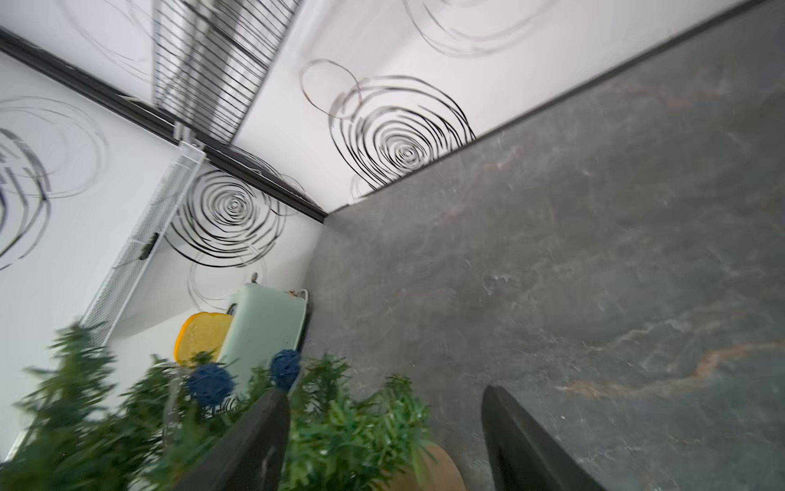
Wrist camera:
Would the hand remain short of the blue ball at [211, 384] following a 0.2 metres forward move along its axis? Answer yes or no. No
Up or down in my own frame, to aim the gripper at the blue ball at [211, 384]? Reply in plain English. In the gripper's frame, pointing straight at the blue ball at [211, 384] requires the gripper to move down.
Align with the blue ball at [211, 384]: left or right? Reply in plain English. To center on the blue ball at [211, 384], the arm must translate left.
